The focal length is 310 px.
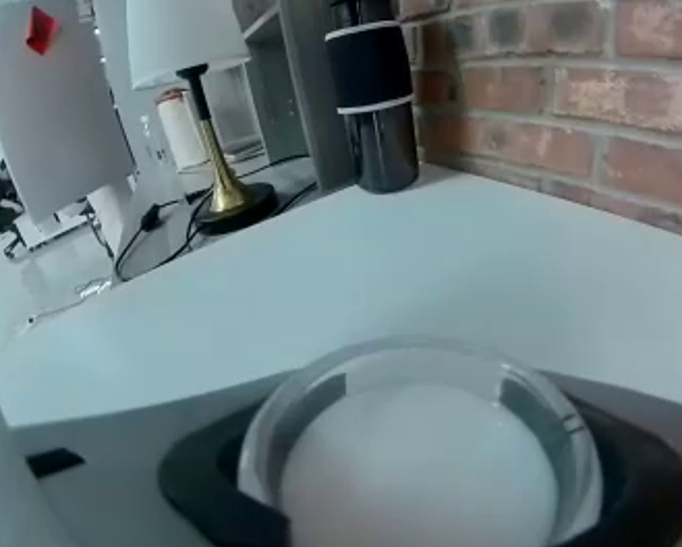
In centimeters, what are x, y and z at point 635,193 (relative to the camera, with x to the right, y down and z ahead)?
(25.4, -6.2, 19.1)

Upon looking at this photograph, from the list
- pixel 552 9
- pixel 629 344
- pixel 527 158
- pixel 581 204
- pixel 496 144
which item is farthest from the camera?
pixel 496 144

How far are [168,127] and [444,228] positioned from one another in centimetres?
89.7

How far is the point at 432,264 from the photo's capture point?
0.24 m

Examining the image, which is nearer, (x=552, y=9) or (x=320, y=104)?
(x=552, y=9)

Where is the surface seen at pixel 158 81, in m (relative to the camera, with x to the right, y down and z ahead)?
(-0.241, -0.225, 0.337)

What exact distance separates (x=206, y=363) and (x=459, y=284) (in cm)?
18.3

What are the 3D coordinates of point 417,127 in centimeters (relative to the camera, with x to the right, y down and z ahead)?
(10.7, -21.3, 41.4)

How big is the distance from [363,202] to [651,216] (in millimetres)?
303

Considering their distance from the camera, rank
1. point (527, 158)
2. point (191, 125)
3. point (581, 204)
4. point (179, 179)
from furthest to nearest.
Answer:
point (191, 125)
point (179, 179)
point (527, 158)
point (581, 204)

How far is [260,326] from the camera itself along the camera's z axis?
0.23 meters

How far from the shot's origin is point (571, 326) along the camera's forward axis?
0.15m

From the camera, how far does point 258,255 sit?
316 mm

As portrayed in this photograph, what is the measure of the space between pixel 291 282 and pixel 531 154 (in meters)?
0.27

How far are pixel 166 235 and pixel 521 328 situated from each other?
0.50 m

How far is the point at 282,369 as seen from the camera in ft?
0.64

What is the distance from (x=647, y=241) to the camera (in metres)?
0.18

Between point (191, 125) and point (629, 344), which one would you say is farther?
point (191, 125)

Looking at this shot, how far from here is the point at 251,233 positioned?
36.4 cm

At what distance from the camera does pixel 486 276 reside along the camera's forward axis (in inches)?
8.32

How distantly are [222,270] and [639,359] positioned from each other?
0.33m

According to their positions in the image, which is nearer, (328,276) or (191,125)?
(328,276)

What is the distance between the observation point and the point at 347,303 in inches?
9.06
